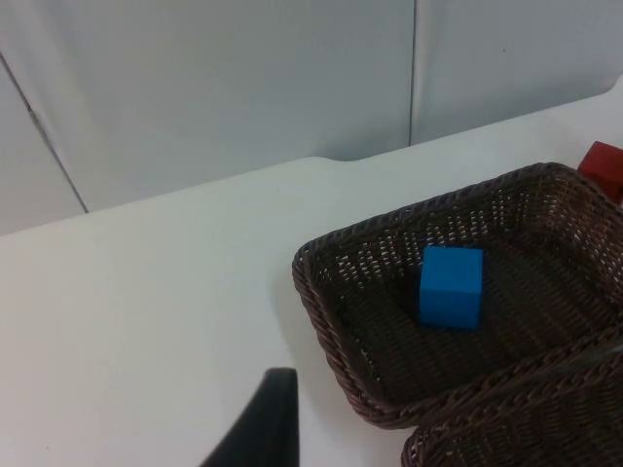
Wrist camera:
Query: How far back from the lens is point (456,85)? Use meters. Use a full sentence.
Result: Point (456,85) is at a depth of 0.709 m.
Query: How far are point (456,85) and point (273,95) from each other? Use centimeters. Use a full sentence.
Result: From point (456,85) to point (273,95) it is 22.3 cm.
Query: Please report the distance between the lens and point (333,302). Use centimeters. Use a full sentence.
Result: From where the picture was taken, point (333,302) is about 54.6 cm away.
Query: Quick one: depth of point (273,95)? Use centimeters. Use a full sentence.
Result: The depth of point (273,95) is 64.5 cm.
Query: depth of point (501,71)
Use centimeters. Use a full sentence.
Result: The depth of point (501,71) is 71.5 cm.
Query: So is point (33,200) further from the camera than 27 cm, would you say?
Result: yes
